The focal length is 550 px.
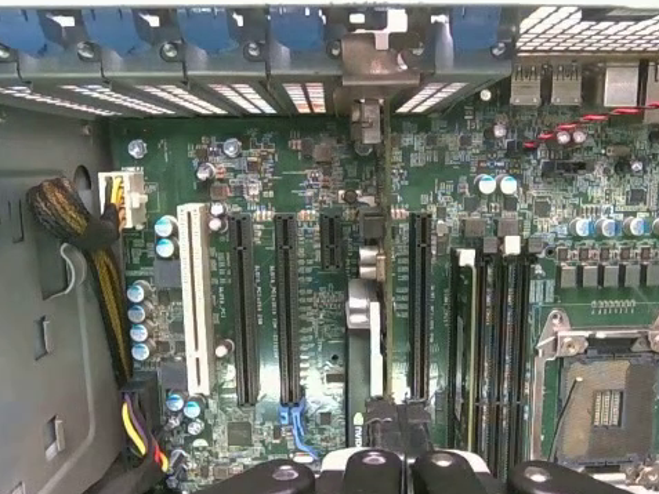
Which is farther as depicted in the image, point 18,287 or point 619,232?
point 619,232

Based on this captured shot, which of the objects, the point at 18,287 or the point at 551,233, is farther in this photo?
the point at 551,233

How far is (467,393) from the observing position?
259mm

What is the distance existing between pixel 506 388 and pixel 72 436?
0.19 meters

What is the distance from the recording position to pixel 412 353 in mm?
255

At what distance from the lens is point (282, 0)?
3.72 inches

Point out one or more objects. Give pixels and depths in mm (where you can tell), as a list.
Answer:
- bare CPU socket (609, 399): 259 mm
- gpu (366, 309)

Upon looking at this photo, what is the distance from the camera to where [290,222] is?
0.806 feet

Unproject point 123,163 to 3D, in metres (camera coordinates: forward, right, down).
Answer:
(0.248, -0.091, -0.037)

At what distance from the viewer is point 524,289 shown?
25.0 centimetres

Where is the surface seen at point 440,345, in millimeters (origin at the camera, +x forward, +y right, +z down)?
(257, 53, 47)

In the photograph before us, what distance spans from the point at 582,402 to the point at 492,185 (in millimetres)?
118

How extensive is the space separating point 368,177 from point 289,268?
55 millimetres

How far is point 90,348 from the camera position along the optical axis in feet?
0.77

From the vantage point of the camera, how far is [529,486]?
3.74 inches

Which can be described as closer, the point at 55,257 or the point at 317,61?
the point at 317,61

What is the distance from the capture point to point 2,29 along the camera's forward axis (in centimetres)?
12.5

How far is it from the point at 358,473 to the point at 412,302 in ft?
0.51
